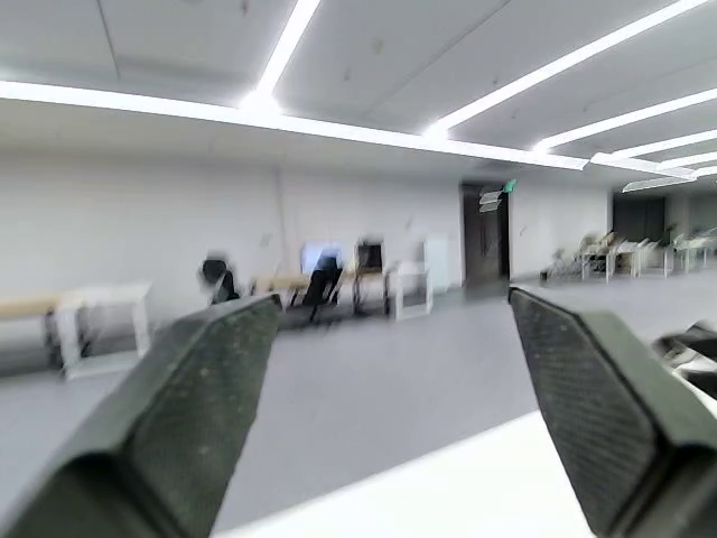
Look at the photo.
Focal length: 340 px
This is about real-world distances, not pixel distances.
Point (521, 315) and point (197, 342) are eight centimetres apart.
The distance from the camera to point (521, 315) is nine centimetres.
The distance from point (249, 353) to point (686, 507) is eight centimetres.
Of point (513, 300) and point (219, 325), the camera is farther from point (513, 300).
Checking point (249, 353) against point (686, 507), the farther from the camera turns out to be point (249, 353).
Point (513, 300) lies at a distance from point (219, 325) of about seven centimetres.
